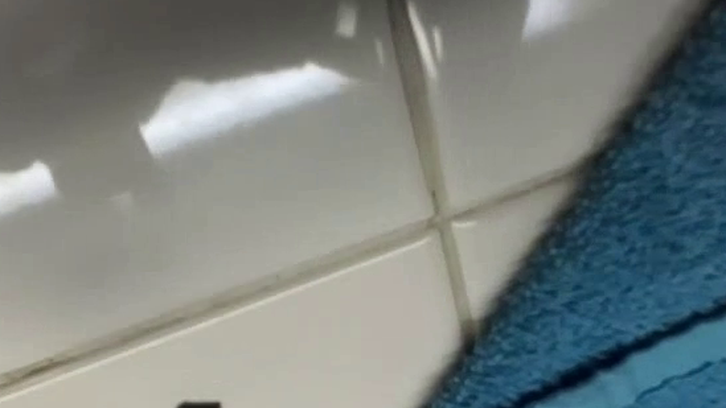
the blue towel at x=721, y=239 range from camera ... 20 cm
distance between the blue towel at x=721, y=239 and the point at x=452, y=98 ... 7 cm
camera depth of the point at x=452, y=98 ... 17 cm
camera depth of the point at x=493, y=1 ... 17 cm
